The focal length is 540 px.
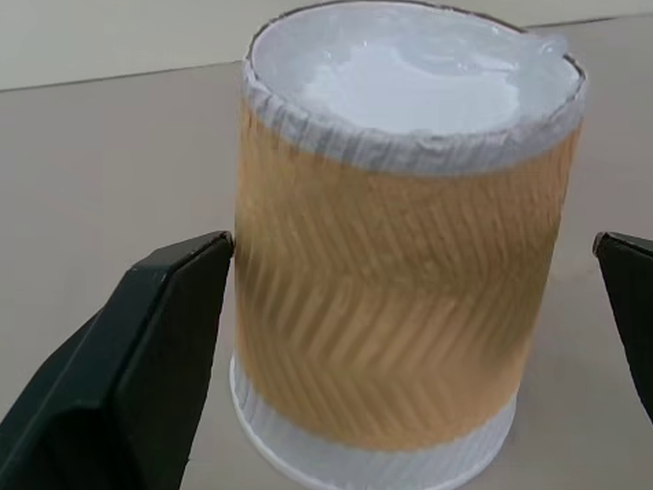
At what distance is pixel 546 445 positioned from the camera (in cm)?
10.8

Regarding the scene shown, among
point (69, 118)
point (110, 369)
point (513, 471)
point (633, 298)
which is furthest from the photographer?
point (69, 118)

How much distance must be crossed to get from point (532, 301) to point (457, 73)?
0.044 m

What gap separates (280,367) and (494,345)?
0.039 metres

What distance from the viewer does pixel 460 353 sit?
0.093m

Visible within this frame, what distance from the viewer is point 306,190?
3.22 inches

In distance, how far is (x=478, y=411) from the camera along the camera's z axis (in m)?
0.106

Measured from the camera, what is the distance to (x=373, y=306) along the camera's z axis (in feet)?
0.283

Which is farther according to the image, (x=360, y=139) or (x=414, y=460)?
(x=414, y=460)

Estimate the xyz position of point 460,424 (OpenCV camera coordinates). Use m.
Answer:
(0.026, 0.035, 0.105)

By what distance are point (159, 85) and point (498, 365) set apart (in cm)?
19.2

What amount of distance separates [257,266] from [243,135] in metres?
0.023

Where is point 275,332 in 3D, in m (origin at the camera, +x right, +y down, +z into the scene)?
(-0.009, 0.016, 0.098)

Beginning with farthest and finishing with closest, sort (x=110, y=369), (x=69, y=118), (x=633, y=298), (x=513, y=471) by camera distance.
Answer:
(x=69, y=118) → (x=513, y=471) → (x=633, y=298) → (x=110, y=369)

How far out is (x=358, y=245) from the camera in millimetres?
82

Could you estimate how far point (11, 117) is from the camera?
213 mm

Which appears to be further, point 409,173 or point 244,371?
point 244,371

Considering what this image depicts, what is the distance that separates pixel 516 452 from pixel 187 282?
0.245 feet

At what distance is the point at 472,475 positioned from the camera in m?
0.110

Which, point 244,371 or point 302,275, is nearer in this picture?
point 302,275

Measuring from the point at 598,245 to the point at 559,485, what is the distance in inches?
1.88

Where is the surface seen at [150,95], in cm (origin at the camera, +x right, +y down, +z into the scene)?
(-7.3, -6.3, 22.8)

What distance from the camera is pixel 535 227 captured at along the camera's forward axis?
0.288 ft
